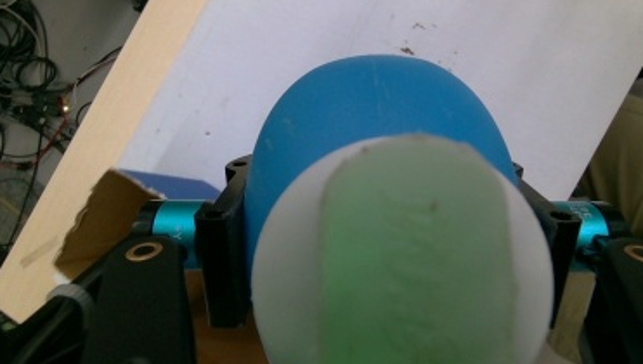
measured depth of the cap @ (x=402, y=259) (m)	0.061
sensor-to-point at (x=456, y=326) distance (m)	0.061
depth reading for the point at (x=285, y=262) (m)	0.067
extra camera distance the point at (x=550, y=59) compared to the point at (x=444, y=250) (m)	0.354
